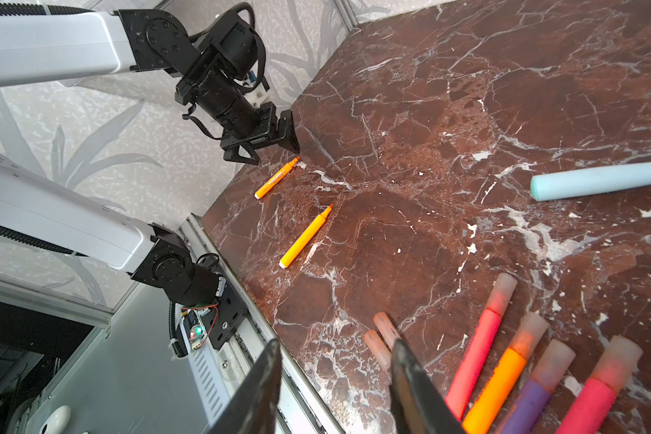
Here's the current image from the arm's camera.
1. Moving your eyes upward from the bottom of the picture, which do you hit first: the pale pinkish pen cap at (616,365) or the light-blue toy shovel?
The pale pinkish pen cap.
2. To keep clear of the light-blue toy shovel, should the operator jog the gripper to the left or right, as seen in the camera image?
Left.
3. Scanning the photo from top to bottom, do you reach the light-blue toy shovel after the pale pinkish pen cap at (616,365)?
No.
